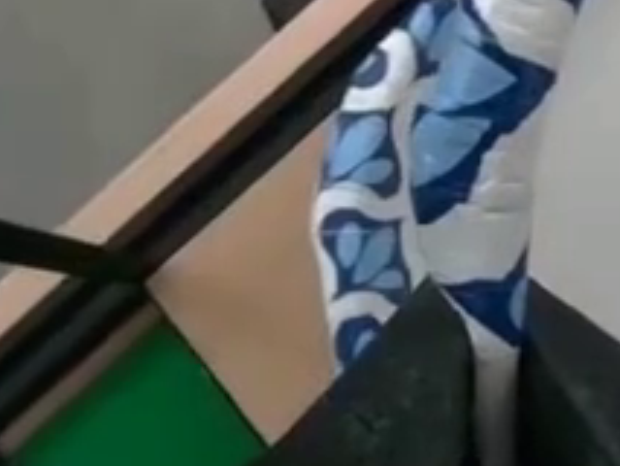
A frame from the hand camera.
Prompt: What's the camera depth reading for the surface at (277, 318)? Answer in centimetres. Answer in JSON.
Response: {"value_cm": 29.0}

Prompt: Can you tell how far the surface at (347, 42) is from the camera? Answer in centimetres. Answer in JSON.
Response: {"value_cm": 30.0}

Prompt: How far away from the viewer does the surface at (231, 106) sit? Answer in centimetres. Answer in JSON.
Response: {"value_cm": 30.6}

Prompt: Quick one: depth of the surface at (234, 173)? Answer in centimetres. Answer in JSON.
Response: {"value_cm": 30.5}

